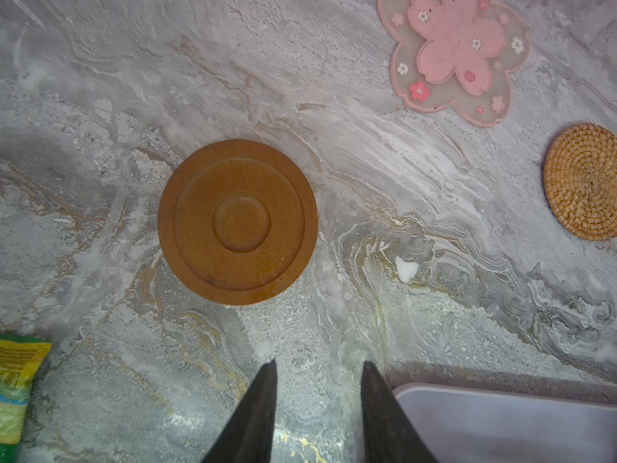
[request] How far does the camera sit from the spot at pixel x=477, y=367? Use a full sentence.
[reply] In this image, the depth of the spot at pixel x=477, y=367 is roughly 216 millimetres.
[request] Camera distance of the spot at pixel x=309, y=433? Use a full sentence.
[reply] The z-distance from the camera to the spot at pixel x=309, y=433 is 194 millimetres.
[request] Range to the spot at pixel x=38, y=280? Use a full sentence.
[reply] Seen from the camera, the spot at pixel x=38, y=280 lies at a depth of 175 millimetres.
[request] Quick check: how far is the spot at pixel x=236, y=276 from the spot at pixel x=477, y=367? Use a full sentence.
[reply] The real-world distance between the spot at pixel x=236, y=276 and the spot at pixel x=477, y=367 is approximately 211 millimetres.
